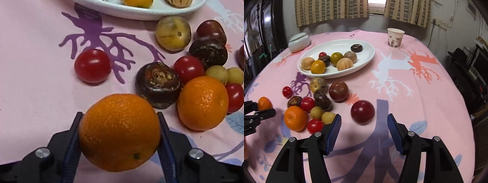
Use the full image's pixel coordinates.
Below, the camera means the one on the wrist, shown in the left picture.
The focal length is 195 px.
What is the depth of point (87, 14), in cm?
23.0
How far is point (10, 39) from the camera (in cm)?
18.7
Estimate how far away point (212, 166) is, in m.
0.066
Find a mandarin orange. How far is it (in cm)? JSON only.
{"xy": [120, 132], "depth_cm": 8.7}
